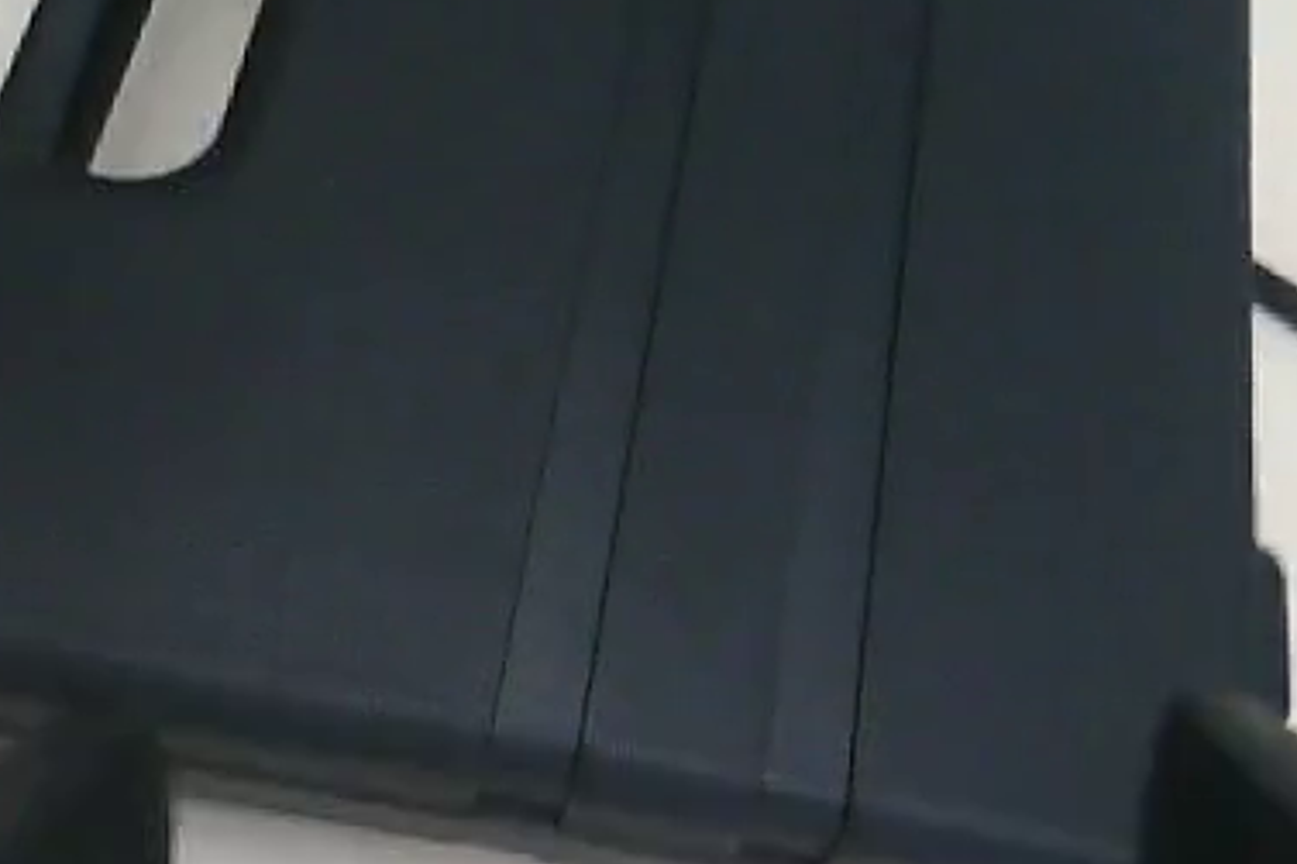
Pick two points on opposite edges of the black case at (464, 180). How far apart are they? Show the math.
Real size ≈ 19.4 cm
Opposite edges: (4, 91), (1247, 333)
Size in the image = √((1247 − 4)² + (333 − 91)²) = 1266 px
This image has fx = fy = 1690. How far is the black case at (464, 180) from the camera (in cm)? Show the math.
Distance = focal length × real size / size in the image = 1690 × 19.4 / 1266 = 25.9 cm
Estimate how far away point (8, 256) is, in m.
0.24
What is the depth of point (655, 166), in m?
0.26
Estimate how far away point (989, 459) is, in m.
0.25
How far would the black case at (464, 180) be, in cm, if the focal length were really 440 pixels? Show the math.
Distance = focal length × real size / size in the image = 440 × 19.4 / 1266 = 6.7 cm
